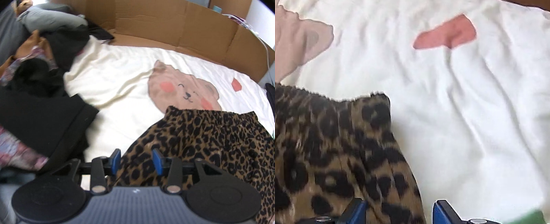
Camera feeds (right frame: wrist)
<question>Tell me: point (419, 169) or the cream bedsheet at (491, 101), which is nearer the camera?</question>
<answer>point (419, 169)</answer>
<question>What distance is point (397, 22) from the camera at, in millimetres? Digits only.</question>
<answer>363</answer>
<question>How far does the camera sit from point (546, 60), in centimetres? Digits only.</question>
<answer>30</answer>
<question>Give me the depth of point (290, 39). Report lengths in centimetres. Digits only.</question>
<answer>35</answer>
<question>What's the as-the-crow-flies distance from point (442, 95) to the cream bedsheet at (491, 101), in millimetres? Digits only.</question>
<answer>46</answer>
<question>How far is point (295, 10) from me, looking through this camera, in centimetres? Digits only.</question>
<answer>39</answer>
